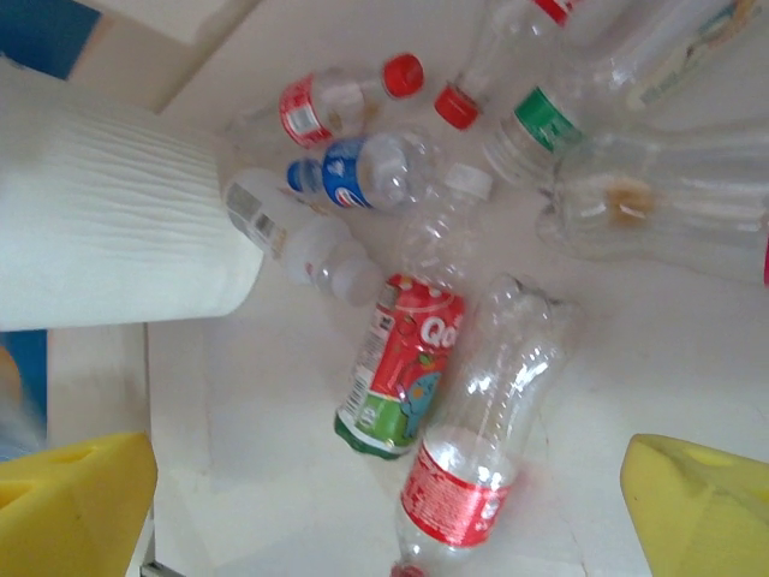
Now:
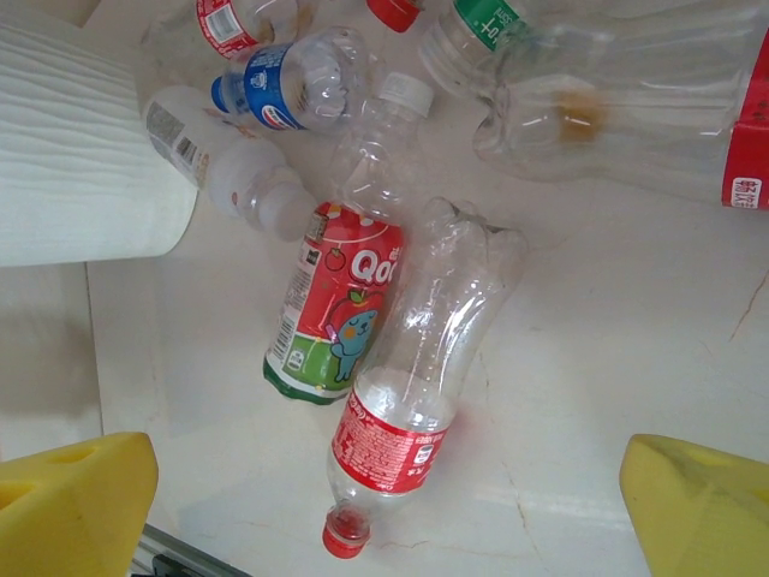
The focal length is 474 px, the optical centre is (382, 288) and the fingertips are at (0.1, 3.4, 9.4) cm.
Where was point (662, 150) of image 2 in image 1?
[705, 237]
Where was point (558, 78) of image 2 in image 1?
[610, 176]
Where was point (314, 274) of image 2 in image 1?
[387, 339]
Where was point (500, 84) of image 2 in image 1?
[558, 180]
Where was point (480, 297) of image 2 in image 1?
[544, 362]
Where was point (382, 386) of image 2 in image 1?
[452, 442]
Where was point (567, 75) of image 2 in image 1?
[619, 174]
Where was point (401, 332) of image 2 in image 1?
[470, 393]
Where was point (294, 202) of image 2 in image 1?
[364, 273]
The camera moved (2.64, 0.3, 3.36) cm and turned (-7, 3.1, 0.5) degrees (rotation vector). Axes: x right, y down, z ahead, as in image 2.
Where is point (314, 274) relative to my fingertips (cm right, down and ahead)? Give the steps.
Match in image 1: (387, 339)
Lens distortion: small
Corrected for the turn = (387, 339) rotated by (7, -3.1, -0.5) degrees = (362, 281)
Parallax in x = 362 − 314 = 48 px
Pixels from centre = 362 − 382 = -20 px
Depth = (focal length × move right − pixels from centre × move ahead) ÷ parallax = (474 × 2.64 − (-20) × 3.36) ÷ 48 = (1251.36 − (-67.2)) ÷ 48 = 1318.56 ÷ 48 = 27.5 cm
Right of the camera = (x − centre x) × depth ÷ focal length = (314 − 382) × 27.5 ÷ 474 = -3.9 cm
Down from the camera = (y − centre y) × depth ÷ focal length = (274 − 288) × 27.5 ÷ 474 = -0.8 cm
From the fingertips = (right, down, depth) − fingertips = (-3.9, -0.8, 27.5) − (0.1, 3.4, 9.4) = (-4.0, -4.2, 18.1) cm
If I closed now, would that point be between the fingertips? no
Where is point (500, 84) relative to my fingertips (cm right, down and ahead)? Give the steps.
Match in image 1: (558, 180)
Lens distortion: small
Corrected for the turn = (558, 180) rotated by (7, -3.1, -0.5) degrees = (534, 118)
Parallax in x = 534 − 500 = 34 px
Pixels from centre = 534 − 382 = 152 px
Depth = (focal length × move right − pixels from centre × move ahead) ÷ parallax = (474 × 2.64 − 152 × 3.36) ÷ 34 = (1251.36 − 510.72) ÷ 34 = 740.64 ÷ 34 = 21.8 cm
Right of the camera = (x − centre x) × depth ÷ focal length = (500 − 382) × 21.8 ÷ 474 = 5.4 cm
Down from the camera = (y − centre y) × depth ÷ focal length = (84 − 288) × 21.8 ÷ 474 = -9.4 cm
From the fingertips = (right, down, depth) − fingertips = (5.4, -9.4, 21.8) − (0.1, 3.4, 9.4) = (5.3, -12.8, 12.4) cm
If I closed now, would that point be between the fingertips? no
